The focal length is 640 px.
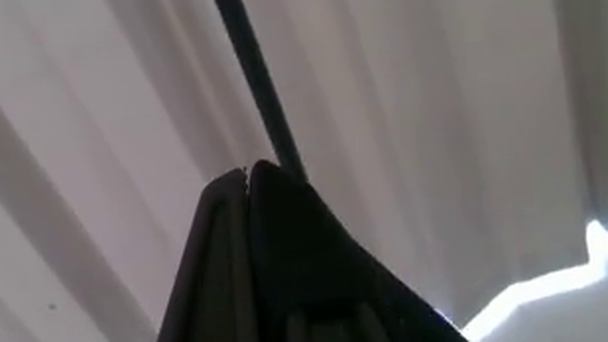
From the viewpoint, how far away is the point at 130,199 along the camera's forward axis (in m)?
1.079

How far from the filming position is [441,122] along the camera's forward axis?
3.716 feet

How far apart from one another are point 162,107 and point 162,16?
0.141 metres

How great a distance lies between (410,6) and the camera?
100.6cm

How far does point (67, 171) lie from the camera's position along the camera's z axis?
1.020 meters

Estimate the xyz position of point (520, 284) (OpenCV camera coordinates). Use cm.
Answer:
(42.7, 23.0, 135.6)

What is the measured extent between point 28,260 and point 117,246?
164mm

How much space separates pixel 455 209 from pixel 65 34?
0.754 metres

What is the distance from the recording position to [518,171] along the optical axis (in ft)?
3.974

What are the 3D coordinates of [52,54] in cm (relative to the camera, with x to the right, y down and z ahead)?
(-37.0, -17.4, 90.0)

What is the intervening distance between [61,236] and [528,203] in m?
0.857

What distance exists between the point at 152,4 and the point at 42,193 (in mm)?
380

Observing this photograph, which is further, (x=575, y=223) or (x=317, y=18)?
(x=575, y=223)

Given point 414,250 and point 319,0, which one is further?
point 414,250

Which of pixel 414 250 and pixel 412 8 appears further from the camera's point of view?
pixel 414 250

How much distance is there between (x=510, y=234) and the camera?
1285mm

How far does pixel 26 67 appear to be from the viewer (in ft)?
2.969

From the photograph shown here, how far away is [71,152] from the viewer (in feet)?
3.288

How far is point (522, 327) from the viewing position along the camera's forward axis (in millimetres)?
1323

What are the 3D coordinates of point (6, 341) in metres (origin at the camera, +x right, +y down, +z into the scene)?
(-0.593, 0.341, 1.180)

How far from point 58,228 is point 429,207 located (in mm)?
676
